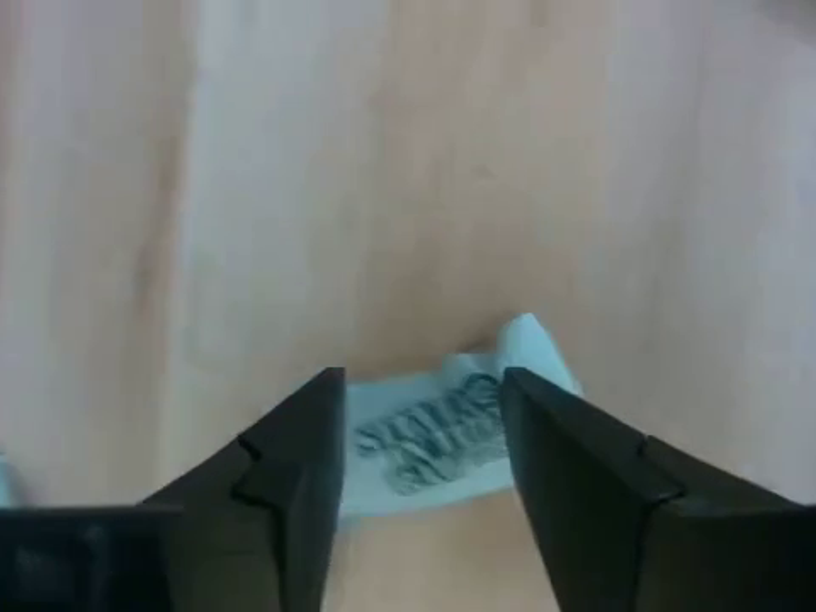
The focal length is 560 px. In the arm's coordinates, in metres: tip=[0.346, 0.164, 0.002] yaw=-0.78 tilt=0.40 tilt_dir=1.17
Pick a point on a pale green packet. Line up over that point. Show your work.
Pale green packet: at (427, 453)
Where the gripper would land: (438, 394)
Gap right in the picture ≈ -0.002 m
Gap up in the picture ≈ -0.011 m
Picture right, in the arm's axes = (cos(yaw), sin(yaw)) = (cos(-0.78), sin(-0.78)) = (0.711, -0.703)
Picture up, in the arm's axes = (-sin(yaw), cos(yaw)) = (0.703, 0.711)
Move = gap right × picture right + gap up × picture up = -0.002 × (0.711, -0.703) + (-0.011) × (0.703, 0.711) = (-0.009, -0.006) m
New position = tip + move = (0.346, 0.164) + (-0.009, -0.006) = (0.337, 0.158) m
Length of the move = √((-0.009)² + (-0.006)²) = 0.011 m
Lined up before moving (within 0.02 m)? 0.011 < 0.02, so yes
